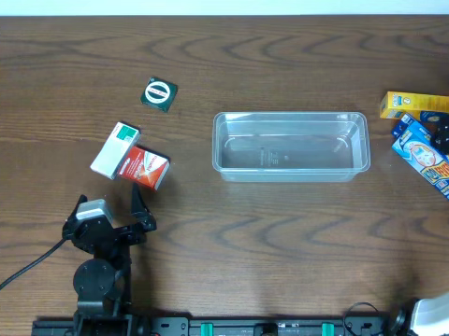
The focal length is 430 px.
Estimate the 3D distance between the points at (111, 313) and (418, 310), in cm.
47.0
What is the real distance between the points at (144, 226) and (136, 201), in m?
0.05
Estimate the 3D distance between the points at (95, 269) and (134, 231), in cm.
10.4
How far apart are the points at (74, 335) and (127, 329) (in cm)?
7.9
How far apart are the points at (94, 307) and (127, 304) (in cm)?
11.2
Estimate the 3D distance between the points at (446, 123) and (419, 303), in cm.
29.9
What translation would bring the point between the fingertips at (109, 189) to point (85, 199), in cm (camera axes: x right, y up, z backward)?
-4.4, -1.8, -0.2
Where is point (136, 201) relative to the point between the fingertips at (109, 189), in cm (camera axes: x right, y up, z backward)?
5.7, -1.8, 4.3
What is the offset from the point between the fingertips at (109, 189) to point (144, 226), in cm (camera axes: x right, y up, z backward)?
6.7, -6.3, 2.7
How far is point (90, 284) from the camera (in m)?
0.58
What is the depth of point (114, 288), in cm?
60.0
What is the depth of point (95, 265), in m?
0.60
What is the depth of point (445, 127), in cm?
71.2
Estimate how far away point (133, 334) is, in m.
0.66
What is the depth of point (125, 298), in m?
0.66
